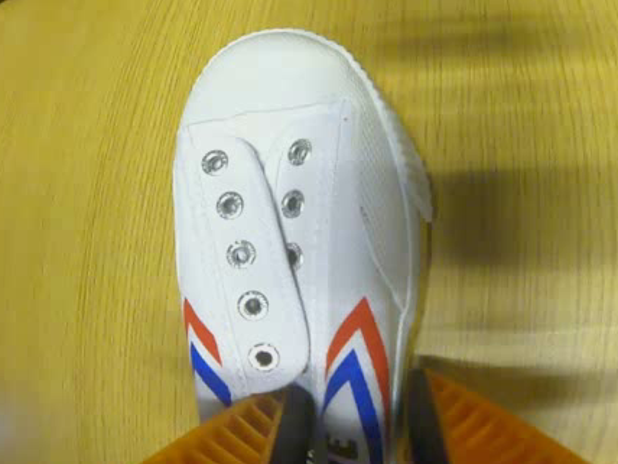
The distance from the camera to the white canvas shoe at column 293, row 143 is 14.6 cm.
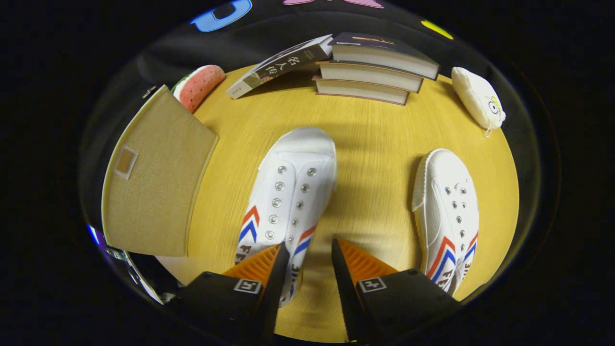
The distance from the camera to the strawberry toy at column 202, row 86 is 33.5 cm.
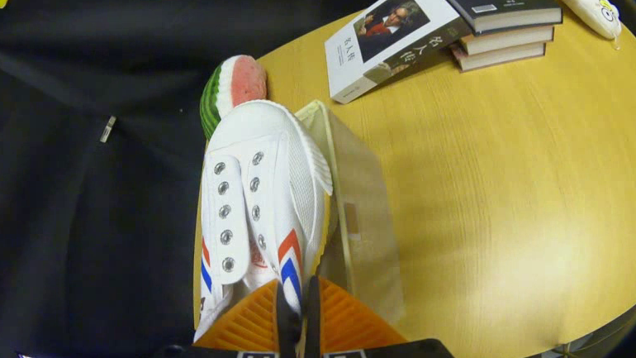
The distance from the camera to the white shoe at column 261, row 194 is 15.4 cm.
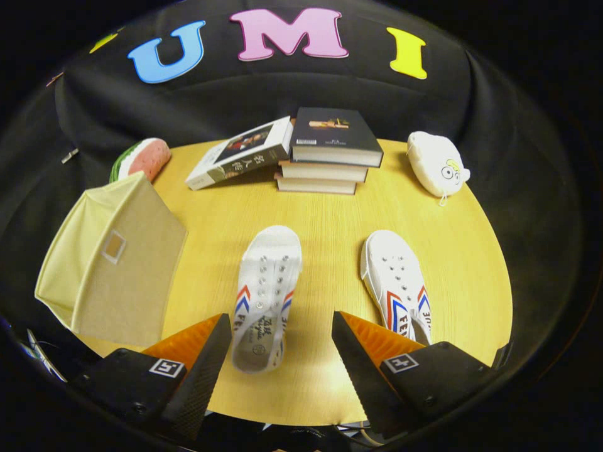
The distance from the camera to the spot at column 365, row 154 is 34.2 cm.
